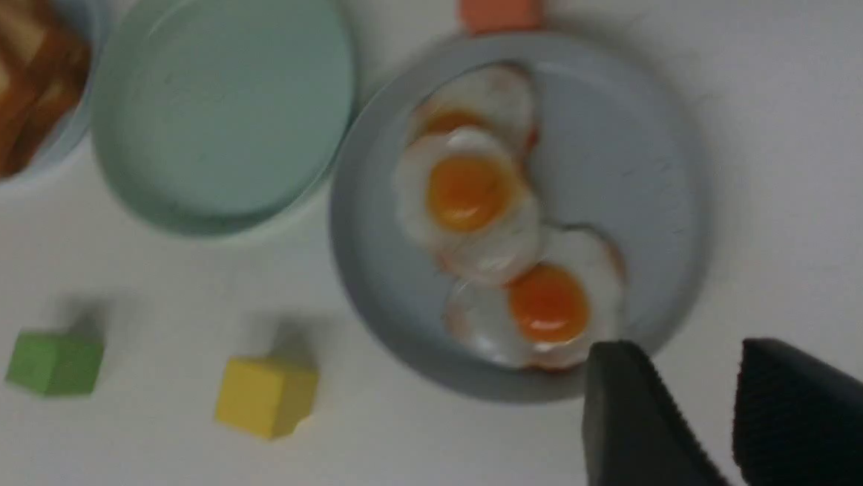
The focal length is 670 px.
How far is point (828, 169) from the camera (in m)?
0.291
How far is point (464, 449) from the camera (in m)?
0.326
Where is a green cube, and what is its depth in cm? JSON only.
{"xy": [56, 358], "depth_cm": 38.5}
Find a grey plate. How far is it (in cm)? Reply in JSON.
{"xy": [617, 175], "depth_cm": 32.0}
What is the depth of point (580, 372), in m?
0.306
